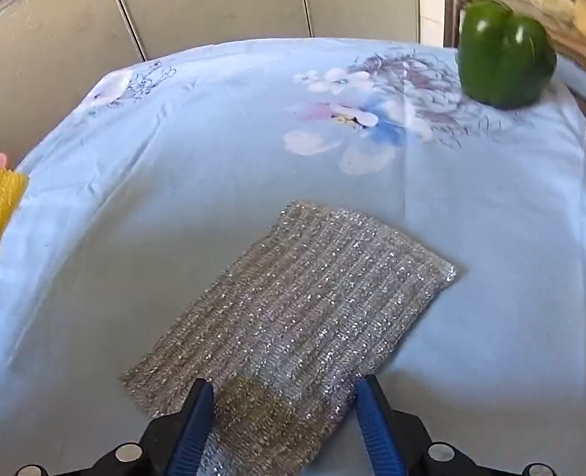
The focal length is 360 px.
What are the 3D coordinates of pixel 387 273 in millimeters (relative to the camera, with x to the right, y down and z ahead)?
(40, 15, 148)

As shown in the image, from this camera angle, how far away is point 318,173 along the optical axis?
0.204 metres

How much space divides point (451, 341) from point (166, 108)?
29.2 centimetres

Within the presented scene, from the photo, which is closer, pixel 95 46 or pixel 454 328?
pixel 454 328

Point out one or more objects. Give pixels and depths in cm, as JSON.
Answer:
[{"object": "silver scouring cloth", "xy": [301, 306], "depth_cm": 14.4}, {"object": "green bell pepper", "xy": [505, 53], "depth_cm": 19.0}]

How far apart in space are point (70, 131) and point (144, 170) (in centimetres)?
17.1

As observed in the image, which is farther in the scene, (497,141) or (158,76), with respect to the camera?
(158,76)

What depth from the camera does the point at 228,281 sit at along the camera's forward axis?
6.30 inches

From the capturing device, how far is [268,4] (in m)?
0.692

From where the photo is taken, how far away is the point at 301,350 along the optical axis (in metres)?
0.130

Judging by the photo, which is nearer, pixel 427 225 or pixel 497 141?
pixel 427 225

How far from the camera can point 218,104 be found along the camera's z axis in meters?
0.281

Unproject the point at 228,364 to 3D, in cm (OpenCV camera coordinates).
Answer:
(-2.5, 4.9, 13.1)

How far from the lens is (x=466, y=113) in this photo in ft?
0.755

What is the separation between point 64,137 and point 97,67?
0.419m

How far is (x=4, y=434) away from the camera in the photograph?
0.117 m

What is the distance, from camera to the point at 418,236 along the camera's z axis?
0.164 meters

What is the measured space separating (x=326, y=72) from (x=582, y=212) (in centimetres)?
22.7
